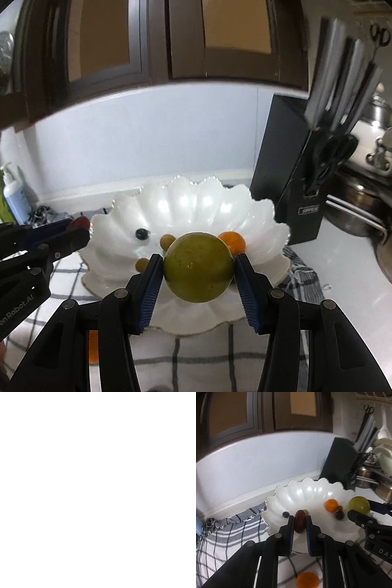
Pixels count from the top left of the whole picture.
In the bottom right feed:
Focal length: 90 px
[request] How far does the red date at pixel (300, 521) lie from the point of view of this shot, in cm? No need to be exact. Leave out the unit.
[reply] 11
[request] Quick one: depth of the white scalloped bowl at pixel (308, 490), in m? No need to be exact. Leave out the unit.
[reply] 0.35
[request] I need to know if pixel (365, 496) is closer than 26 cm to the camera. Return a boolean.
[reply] False
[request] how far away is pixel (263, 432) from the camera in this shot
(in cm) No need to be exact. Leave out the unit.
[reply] 32
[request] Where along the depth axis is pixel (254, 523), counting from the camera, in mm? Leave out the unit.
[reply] 276
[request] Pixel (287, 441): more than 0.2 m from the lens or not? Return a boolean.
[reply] True
